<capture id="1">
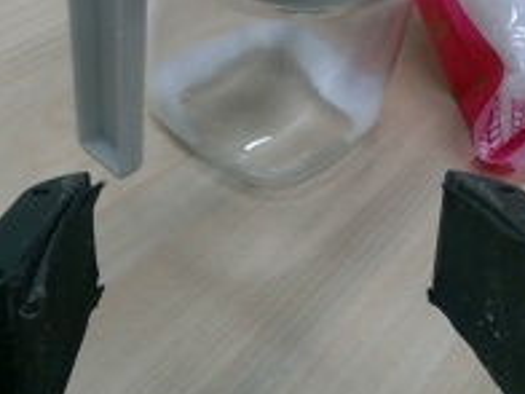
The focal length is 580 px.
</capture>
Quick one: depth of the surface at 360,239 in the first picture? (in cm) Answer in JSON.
{"value_cm": 18.4}
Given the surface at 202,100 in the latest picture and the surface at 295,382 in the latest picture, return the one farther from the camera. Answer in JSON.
{"value": "surface at 202,100 in the latest picture"}
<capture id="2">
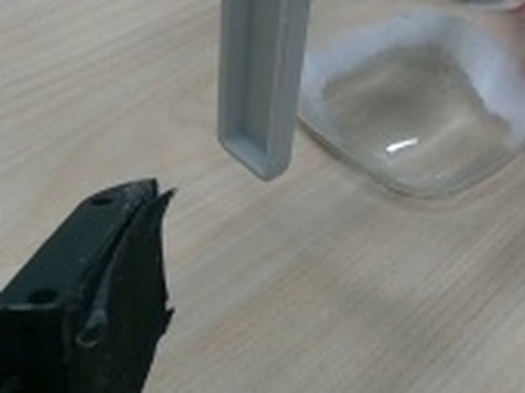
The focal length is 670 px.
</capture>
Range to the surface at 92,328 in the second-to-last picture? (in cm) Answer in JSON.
{"value_cm": 15.3}
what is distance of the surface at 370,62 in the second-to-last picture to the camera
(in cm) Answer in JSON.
{"value_cm": 17.6}
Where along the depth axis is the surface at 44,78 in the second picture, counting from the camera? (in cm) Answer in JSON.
{"value_cm": 23.4}
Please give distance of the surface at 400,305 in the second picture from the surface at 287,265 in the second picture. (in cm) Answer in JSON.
{"value_cm": 3.2}
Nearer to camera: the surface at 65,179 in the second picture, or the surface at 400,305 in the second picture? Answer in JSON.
{"value": "surface at 400,305 in the second picture"}
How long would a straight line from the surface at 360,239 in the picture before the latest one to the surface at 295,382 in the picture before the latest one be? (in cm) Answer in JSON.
{"value_cm": 5.2}
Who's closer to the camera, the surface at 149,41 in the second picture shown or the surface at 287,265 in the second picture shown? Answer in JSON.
{"value": "surface at 287,265 in the second picture shown"}
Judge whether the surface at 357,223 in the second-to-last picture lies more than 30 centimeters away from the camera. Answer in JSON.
{"value": false}
